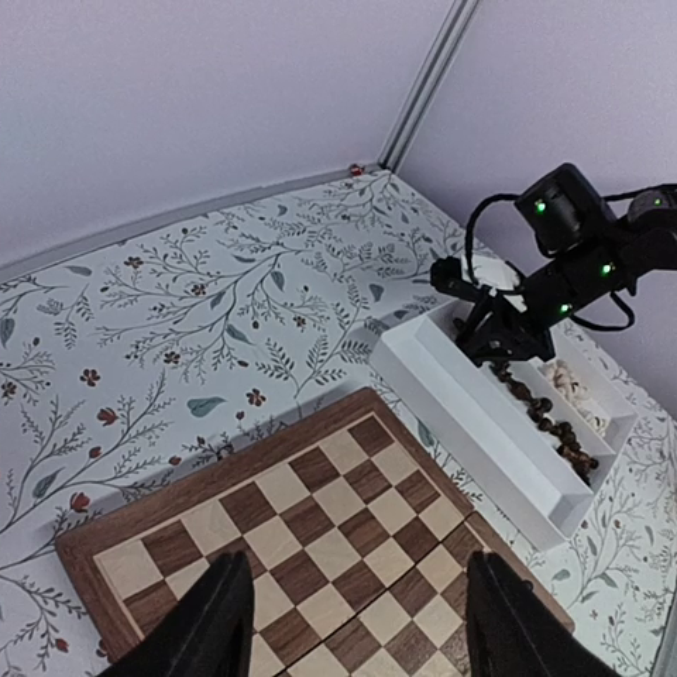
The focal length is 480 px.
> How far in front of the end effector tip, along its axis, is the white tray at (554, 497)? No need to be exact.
About 11 inches.
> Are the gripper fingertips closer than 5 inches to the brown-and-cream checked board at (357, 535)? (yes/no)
No.
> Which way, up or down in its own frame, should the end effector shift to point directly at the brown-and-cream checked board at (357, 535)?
Down.
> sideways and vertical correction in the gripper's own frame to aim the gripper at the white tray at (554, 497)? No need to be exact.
Right 8 inches and down 10 inches.
